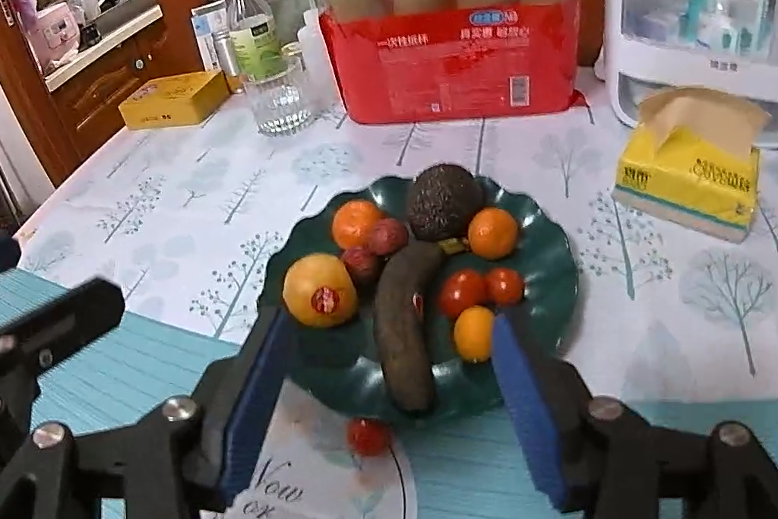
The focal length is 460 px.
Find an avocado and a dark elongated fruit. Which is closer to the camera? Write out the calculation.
Avocado: pixel (446, 204), depth ≈ 36.5 cm
Dark elongated fruit: pixel (406, 327), depth ≈ 29.0 cm
Comparison: 29.0 < 36.5
Closer: dark elongated fruit
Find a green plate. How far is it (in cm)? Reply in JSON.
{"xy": [556, 280], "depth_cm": 32.2}
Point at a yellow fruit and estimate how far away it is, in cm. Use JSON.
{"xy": [318, 291], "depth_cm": 31.6}
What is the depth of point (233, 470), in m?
0.066
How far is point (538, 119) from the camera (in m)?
0.530
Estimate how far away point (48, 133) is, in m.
1.141
